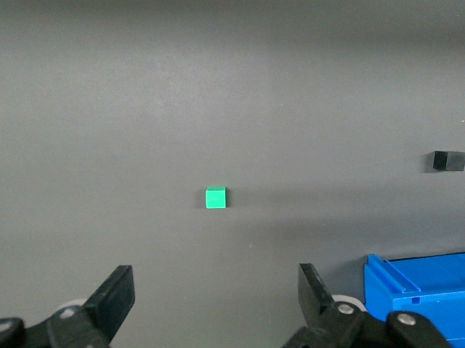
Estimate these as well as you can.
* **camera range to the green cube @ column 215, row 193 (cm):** 53.7
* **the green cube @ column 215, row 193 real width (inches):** 1.5
